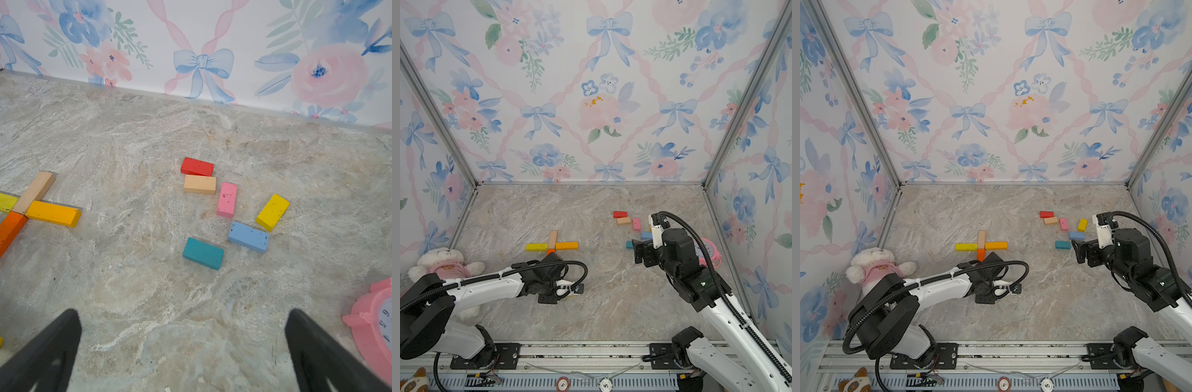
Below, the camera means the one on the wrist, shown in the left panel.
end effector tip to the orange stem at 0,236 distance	41 cm.
